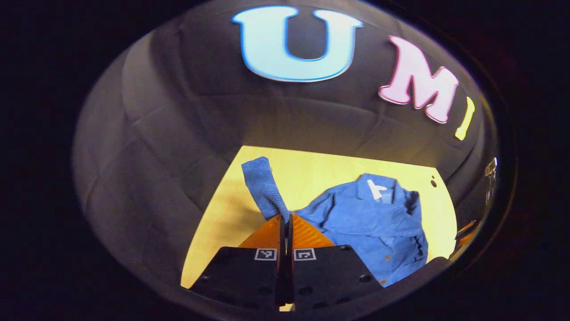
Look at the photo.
<question>The spot at pixel <319, 269> or the spot at pixel <297, 219>: which one is nearer the camera?</question>
<answer>spot at pixel <319, 269></answer>
<question>How far away does the spot at pixel <295, 268> sit from the point where this was shot in centimetres?</question>
<answer>5.4</answer>
<question>The spot at pixel <319, 269> is how far from the spot at pixel <295, 268> in centimetres?</question>
<answer>1.2</answer>
<question>Of the spot at pixel <255, 262> and the spot at pixel <247, 244>, which has the smaller depth?</question>
<answer>spot at pixel <255, 262></answer>
<question>dist the spot at pixel <297, 219> to the spot at pixel <247, 244> in centimetres?</question>
<answer>6.0</answer>
<question>Estimate the distance between the camera and the spot at pixel <267, 253>. Answer in centimetres.</question>
<answer>6.8</answer>
<question>How far is the spot at pixel <255, 262> to the spot at pixel <267, 253> in centimetres?</question>
<answer>1.1</answer>
